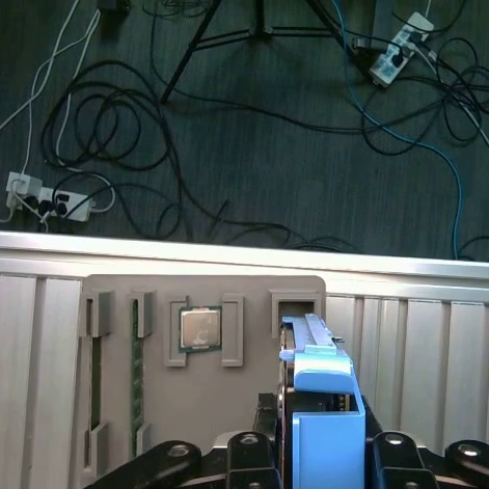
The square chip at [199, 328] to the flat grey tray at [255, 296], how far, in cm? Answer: 5.4
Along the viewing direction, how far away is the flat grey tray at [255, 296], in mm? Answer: 355
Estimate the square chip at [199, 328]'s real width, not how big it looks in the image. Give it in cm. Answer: 3.4
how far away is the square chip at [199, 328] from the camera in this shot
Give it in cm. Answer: 34.4
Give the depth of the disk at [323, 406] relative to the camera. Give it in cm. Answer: 13.0
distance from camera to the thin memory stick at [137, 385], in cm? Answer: 33.4
